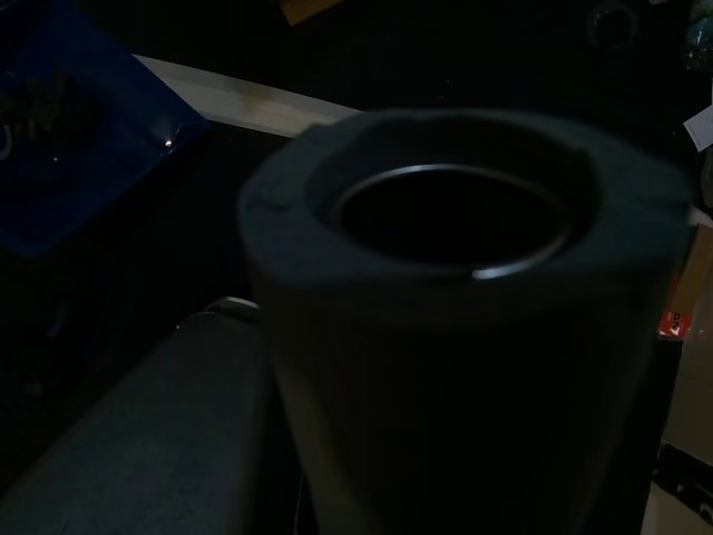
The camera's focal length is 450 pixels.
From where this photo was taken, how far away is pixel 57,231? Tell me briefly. Looks like 18.1 inches.
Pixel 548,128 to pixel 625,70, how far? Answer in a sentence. I'd say 22.0 inches.
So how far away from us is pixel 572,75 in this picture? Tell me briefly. Around 19.9 inches.
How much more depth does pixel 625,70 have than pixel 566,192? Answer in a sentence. I'd say 17.6 inches.
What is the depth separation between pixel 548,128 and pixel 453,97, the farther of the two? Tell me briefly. Something like 16.5 inches.
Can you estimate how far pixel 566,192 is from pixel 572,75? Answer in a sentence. The distance is about 20.6 inches.
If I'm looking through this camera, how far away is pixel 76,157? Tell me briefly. Maybe 18.1 inches.
